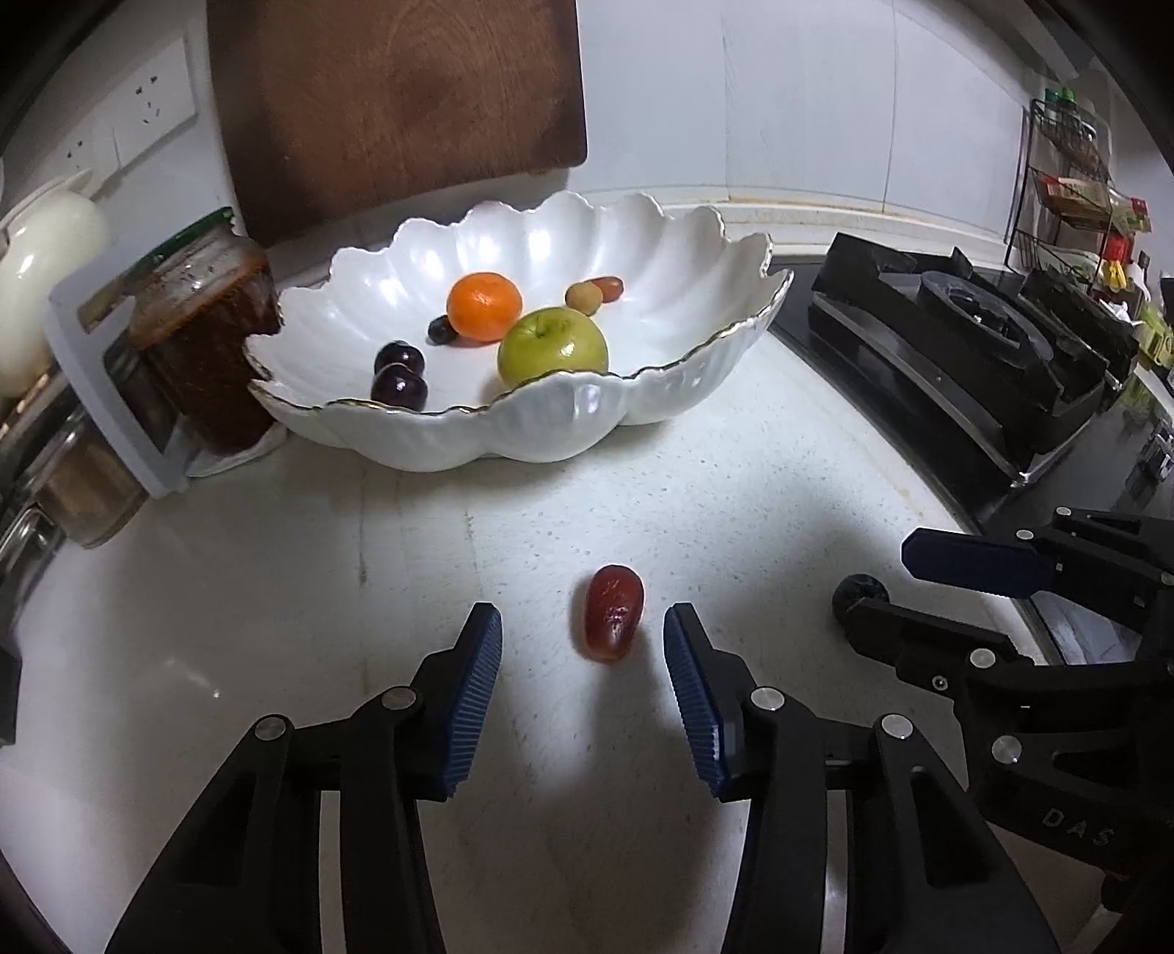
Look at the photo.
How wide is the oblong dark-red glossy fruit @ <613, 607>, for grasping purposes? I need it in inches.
0.7 inches
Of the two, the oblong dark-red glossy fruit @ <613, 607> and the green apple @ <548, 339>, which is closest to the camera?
The oblong dark-red glossy fruit
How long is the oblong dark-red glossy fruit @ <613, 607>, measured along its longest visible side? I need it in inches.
1.2 inches
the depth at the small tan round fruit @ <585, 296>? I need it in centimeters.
25.8 centimeters
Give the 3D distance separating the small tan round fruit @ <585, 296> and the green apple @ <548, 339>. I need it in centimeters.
10.2 centimeters
